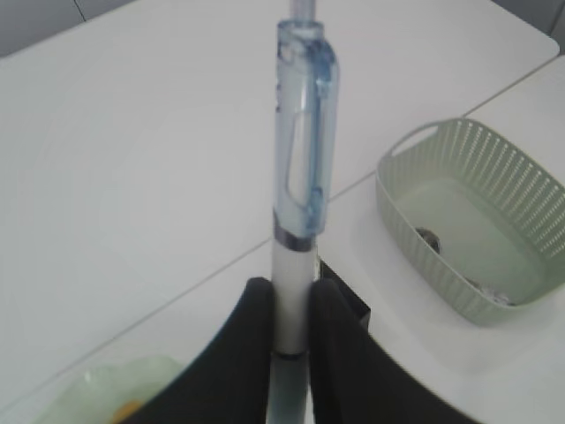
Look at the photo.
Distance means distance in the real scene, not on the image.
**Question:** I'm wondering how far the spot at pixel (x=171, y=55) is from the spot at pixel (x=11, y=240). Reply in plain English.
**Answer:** Going straight from the spot at pixel (x=11, y=240) to the spot at pixel (x=171, y=55) covers 15.4 inches.

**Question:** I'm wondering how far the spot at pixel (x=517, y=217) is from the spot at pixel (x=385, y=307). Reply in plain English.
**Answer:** Going straight from the spot at pixel (x=385, y=307) to the spot at pixel (x=517, y=217) covers 7.5 inches.

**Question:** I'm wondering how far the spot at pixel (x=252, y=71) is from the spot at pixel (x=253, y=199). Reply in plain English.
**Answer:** Going straight from the spot at pixel (x=253, y=199) to the spot at pixel (x=252, y=71) covers 9.8 inches.

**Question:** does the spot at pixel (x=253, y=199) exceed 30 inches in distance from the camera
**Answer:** No.

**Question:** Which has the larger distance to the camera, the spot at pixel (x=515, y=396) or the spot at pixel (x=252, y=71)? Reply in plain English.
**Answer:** Between the spot at pixel (x=515, y=396) and the spot at pixel (x=252, y=71), the object deeper in the scene is the spot at pixel (x=252, y=71).

